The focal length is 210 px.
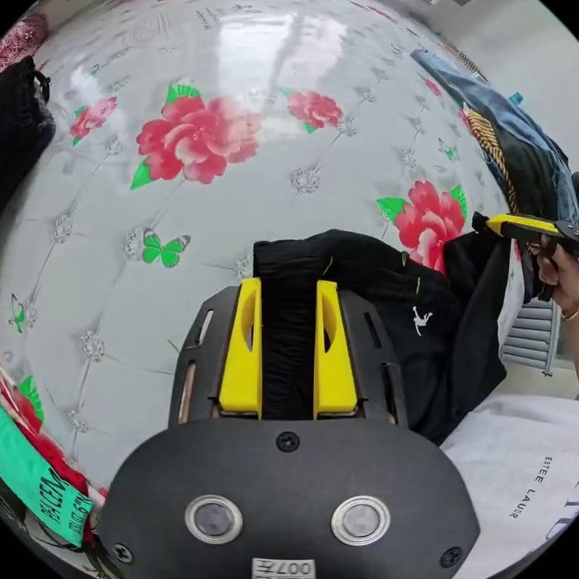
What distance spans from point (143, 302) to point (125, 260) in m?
0.042

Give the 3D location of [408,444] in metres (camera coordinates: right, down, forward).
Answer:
(0.034, 0.045, 0.044)

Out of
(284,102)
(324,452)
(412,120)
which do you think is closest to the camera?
(324,452)

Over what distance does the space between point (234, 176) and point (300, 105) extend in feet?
0.441

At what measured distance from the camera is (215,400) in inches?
2.51

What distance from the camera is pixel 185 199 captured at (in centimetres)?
16.5

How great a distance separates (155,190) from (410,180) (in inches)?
12.10

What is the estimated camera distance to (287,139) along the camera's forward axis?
189 mm

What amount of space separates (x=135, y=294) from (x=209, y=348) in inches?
5.15

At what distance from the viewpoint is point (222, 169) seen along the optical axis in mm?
173

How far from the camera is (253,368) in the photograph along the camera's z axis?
7.4cm

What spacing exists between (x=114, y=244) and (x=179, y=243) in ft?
0.221

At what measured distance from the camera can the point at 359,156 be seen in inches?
8.27

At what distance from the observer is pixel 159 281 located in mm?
161

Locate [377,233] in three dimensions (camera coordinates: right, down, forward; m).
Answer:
(0.098, -0.062, 0.213)

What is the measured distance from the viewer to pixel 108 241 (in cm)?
14.7

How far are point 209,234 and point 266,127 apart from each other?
13.5 centimetres

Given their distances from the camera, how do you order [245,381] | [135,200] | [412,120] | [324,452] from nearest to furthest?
[324,452], [245,381], [135,200], [412,120]

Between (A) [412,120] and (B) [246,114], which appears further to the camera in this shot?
(A) [412,120]

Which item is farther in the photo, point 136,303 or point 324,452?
point 136,303

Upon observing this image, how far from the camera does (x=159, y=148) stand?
15.6cm

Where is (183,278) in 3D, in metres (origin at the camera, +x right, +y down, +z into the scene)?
(-0.092, -0.009, 0.166)

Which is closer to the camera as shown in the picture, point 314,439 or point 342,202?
point 314,439
